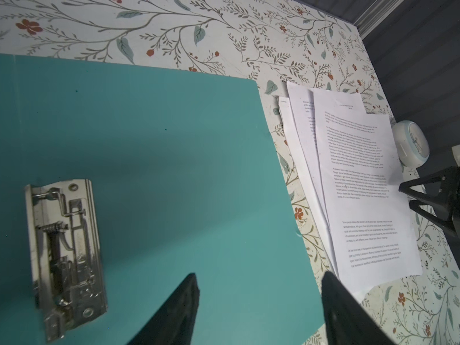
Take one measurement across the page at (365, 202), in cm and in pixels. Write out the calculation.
True size ≈ 33.2 cm
Opposite edges: (343, 93), (382, 282)
Size in the image = sqrt((382 - 343)^2 + (282 - 93)^2) = 193 px
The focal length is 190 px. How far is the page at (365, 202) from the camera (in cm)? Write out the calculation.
Depth = focal length * true size / size in the image = 190 * 33.2 / 193 = 32.7 cm
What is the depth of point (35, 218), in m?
0.138
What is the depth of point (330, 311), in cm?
8.2
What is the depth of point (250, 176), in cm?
23.8
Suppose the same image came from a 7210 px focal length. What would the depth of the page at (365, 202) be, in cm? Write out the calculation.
Depth = focal length * true size / size in the image = 7210 * 33.2 / 193 = 1240.3 cm
